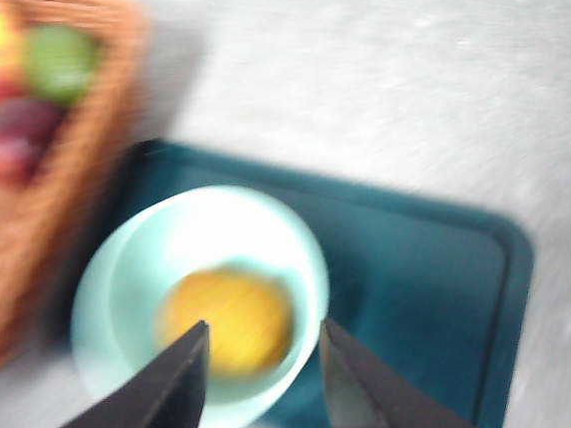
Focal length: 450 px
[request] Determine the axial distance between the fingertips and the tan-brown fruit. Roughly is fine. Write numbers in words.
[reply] nine centimetres
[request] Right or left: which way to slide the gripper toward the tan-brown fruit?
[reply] left
